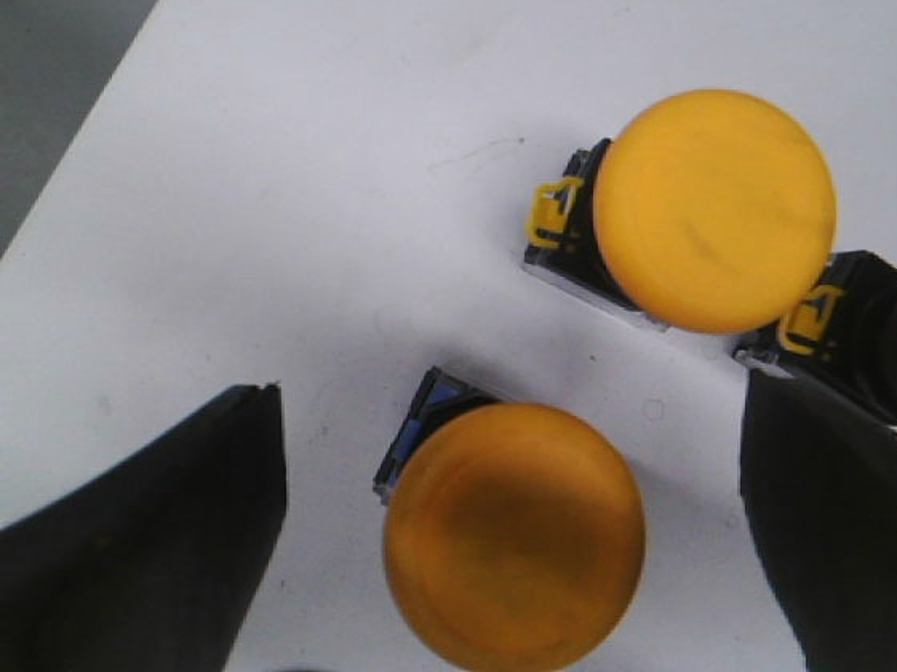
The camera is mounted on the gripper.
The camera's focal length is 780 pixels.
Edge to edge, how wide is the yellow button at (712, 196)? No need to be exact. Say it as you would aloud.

thirty-eight millimetres

